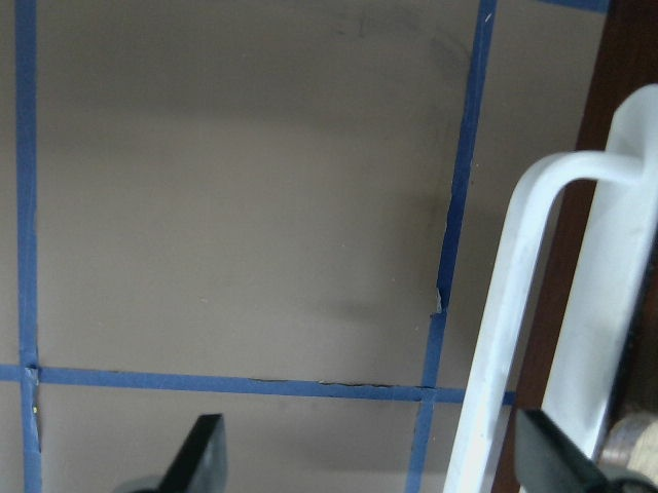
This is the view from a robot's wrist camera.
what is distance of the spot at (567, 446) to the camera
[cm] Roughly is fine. Close to 12 centimetres.
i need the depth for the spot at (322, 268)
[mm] Approximately 283 millimetres.
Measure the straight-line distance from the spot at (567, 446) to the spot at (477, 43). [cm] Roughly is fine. roughly 22 centimetres
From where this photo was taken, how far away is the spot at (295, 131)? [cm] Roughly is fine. Depth: 27 centimetres.
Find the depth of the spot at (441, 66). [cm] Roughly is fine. About 27 centimetres.
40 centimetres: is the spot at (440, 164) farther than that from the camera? no
